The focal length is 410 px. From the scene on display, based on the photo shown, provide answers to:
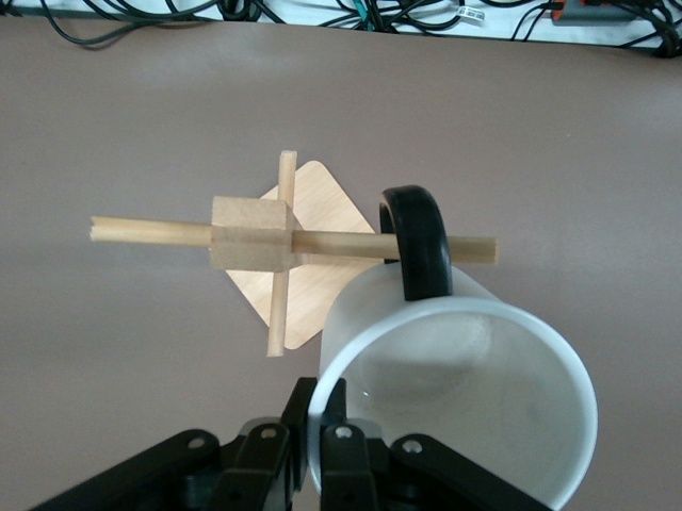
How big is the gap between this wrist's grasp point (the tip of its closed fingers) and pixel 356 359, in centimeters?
5.7

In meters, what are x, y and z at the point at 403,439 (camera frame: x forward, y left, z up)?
(0.115, -0.016, -0.050)

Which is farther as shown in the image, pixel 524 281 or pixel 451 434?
pixel 524 281

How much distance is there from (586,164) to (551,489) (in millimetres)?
459

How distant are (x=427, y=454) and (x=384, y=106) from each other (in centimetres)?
44.2

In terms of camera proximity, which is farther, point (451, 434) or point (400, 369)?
point (400, 369)

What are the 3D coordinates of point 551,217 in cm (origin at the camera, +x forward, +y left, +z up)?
(49.1, -24.7, 5.1)

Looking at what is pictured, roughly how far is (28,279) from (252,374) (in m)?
0.276

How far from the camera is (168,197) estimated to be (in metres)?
0.473

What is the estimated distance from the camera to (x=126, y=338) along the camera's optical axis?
0.469 metres

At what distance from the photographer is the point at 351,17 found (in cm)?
48.8

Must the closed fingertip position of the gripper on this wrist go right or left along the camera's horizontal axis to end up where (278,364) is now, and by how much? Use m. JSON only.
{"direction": "left", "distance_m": 0.066}

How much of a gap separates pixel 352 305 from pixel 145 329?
0.393 metres

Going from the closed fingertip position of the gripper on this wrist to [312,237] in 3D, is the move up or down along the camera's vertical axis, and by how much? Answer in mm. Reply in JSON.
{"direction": "up", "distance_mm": 71}

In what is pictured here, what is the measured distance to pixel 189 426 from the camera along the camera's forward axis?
471 millimetres

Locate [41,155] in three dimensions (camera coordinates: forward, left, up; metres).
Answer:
(0.467, 0.347, 0.119)

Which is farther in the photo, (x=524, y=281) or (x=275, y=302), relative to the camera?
(x=524, y=281)

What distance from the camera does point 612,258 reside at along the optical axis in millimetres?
494

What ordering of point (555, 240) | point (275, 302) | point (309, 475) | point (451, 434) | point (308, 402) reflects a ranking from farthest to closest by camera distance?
point (555, 240) > point (309, 475) > point (275, 302) > point (451, 434) > point (308, 402)

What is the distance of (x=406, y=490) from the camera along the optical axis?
0.107 metres

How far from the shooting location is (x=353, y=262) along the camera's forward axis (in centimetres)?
47.2

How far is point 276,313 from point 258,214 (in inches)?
4.72

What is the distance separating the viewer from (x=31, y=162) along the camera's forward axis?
46.7cm

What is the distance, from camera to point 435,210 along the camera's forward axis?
12.7 cm

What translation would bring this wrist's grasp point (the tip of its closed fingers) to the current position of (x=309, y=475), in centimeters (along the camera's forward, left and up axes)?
(29.7, 2.9, -18.0)

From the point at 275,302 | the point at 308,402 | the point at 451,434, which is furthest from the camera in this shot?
the point at 275,302

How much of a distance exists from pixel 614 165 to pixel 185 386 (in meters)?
0.571
